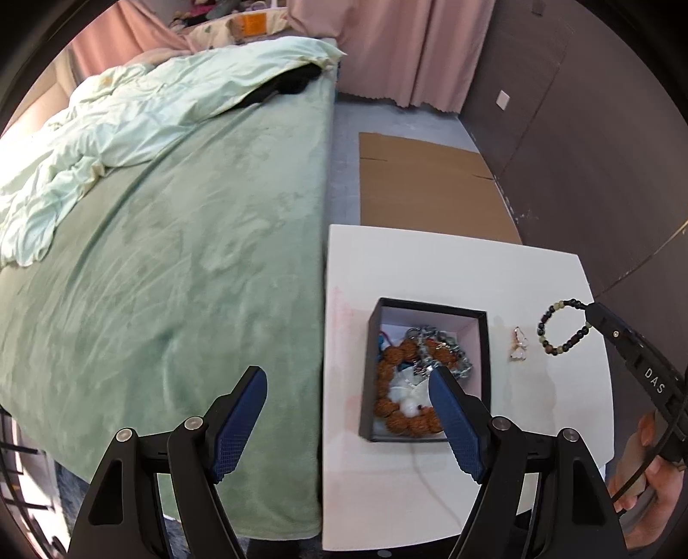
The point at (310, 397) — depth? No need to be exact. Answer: approximately 0.24 m
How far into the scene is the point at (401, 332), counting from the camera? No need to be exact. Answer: approximately 0.26 m
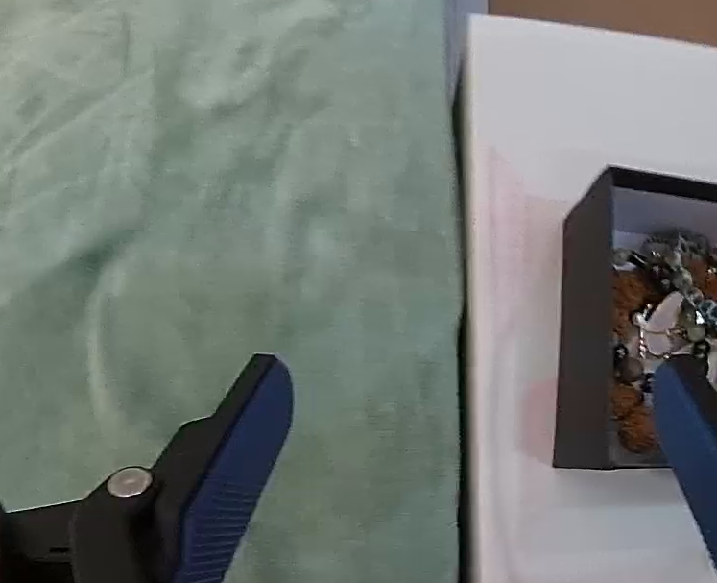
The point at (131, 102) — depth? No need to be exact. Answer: approximately 0.29 m
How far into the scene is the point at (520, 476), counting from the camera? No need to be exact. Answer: approximately 0.23 m
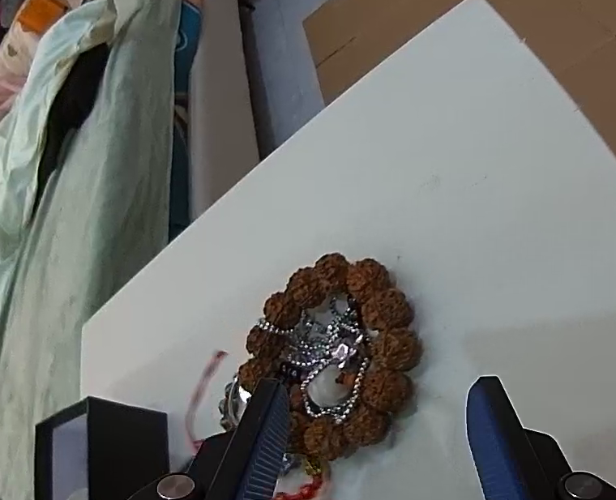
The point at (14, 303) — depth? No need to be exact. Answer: approximately 0.69 m
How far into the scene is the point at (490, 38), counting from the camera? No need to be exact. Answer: approximately 0.23 m
